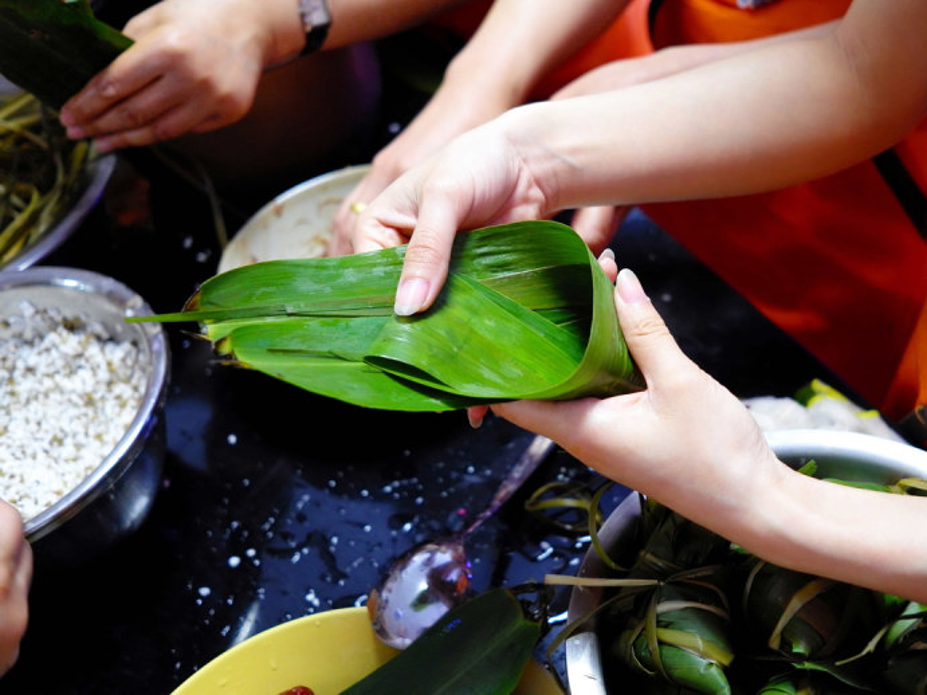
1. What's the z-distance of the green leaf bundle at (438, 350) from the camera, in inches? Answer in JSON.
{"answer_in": 25.8}
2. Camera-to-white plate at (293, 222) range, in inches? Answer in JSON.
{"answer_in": 40.7}
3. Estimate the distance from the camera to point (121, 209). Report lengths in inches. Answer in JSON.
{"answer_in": 42.6}
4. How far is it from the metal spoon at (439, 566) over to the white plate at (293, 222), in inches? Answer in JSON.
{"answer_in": 15.1}
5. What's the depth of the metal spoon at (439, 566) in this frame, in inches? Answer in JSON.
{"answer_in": 30.2}
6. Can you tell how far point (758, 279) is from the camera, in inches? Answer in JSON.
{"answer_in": 40.7}
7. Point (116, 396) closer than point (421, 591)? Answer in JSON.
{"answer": false}
